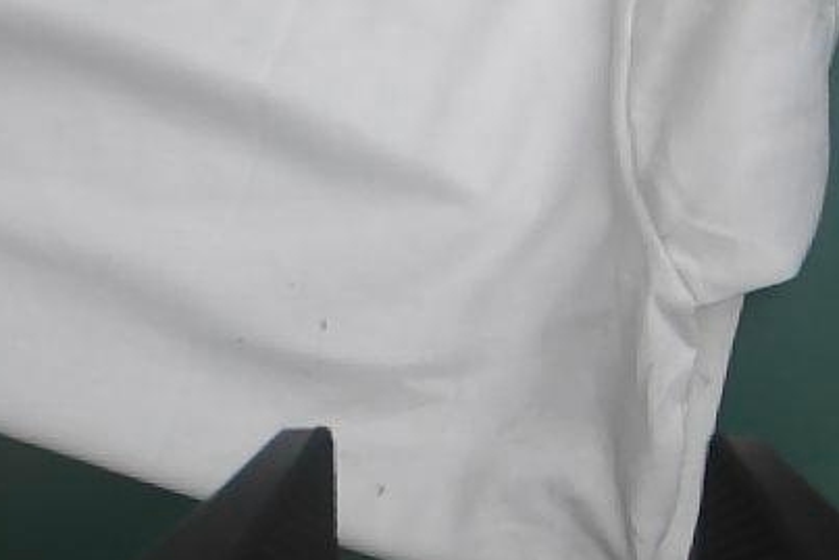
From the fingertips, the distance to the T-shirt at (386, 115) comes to 20.6 cm.
